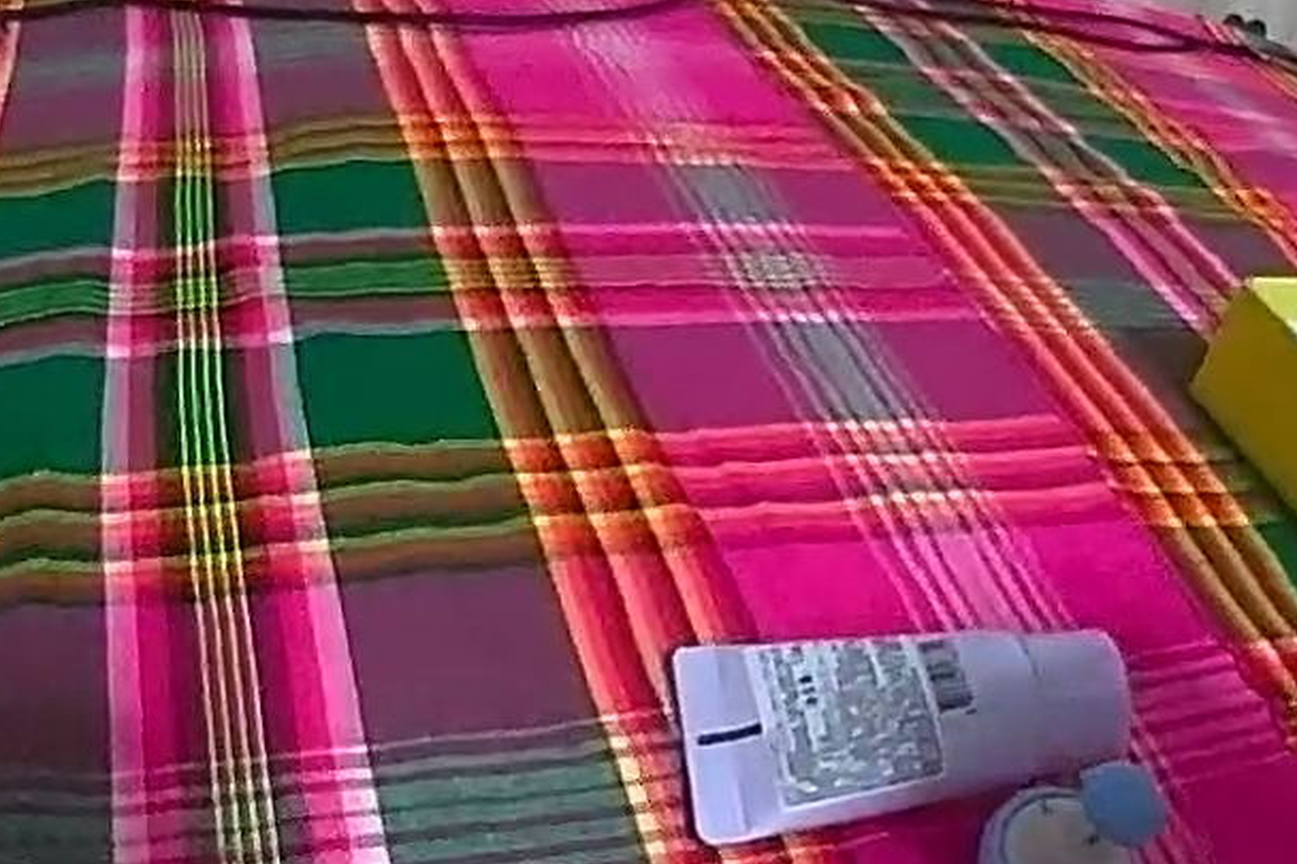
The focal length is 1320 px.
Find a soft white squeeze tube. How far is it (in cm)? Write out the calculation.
Location: (801, 737)
Endpoints: (683, 748), (1127, 708)
Size in the image = √((1127 − 683)² + (748 − 708)²) = 446 px
Physical size ≈ 6.9 cm
Depth = focal length × physical size ÷ size in the image = 1320 × 6.9 ÷ 446 = 20.4 cm
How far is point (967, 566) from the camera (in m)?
0.246
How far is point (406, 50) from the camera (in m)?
0.376
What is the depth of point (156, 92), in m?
0.341
